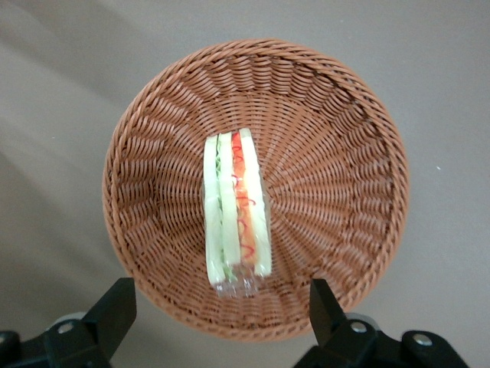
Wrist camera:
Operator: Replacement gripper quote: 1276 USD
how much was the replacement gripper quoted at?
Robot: It was quoted at 1276 USD.
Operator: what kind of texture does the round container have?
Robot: woven wicker
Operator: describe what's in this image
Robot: A plastic-wrapped sandwich sits in a round brown wicker basket on a plain grey surface, with two black gripper fingers at the bottom edge.
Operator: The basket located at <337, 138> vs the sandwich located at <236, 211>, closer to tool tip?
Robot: the sandwich
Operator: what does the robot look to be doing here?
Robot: It looks to be either picking up the sandwich from the basket or has just placed it there.
